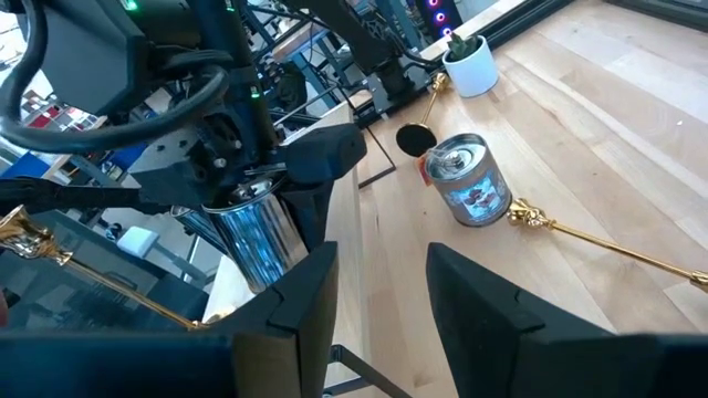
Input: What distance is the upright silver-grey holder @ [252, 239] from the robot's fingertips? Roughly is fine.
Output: approx. 0.18 m
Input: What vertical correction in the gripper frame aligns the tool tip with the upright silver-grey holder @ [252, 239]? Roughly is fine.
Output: down: 0.07 m
